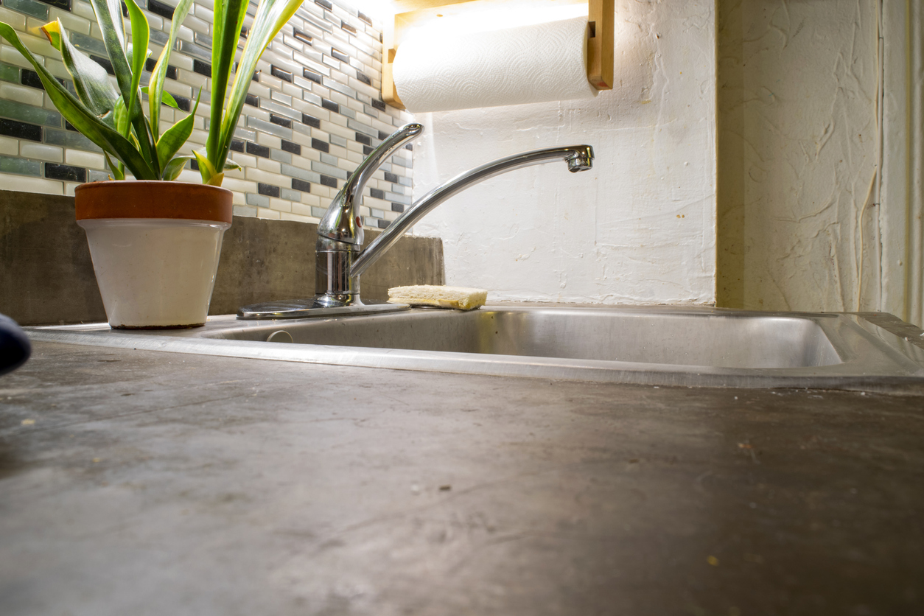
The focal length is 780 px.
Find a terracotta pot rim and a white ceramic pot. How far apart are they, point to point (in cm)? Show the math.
Terracotta pot rim: at (153, 200), depth ≈ 60.5 cm
White ceramic pot: at (155, 250), depth ≈ 61.5 cm
Difference across the image ≈ 3.7 cm
Depth difference = 61.5 - 60.5 = 1.0 cm
Straight-line distance = sqrt(difference across the image^2 + depth difference^2) = sqrt(3.7^2 + 1.0^2) = 3.8 cm
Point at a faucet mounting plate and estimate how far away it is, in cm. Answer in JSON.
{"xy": [313, 309], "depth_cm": 75.4}
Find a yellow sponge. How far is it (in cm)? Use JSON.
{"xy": [439, 296], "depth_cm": 91.0}
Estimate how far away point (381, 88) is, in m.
1.21
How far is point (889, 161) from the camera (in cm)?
114.8
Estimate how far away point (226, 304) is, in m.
0.83
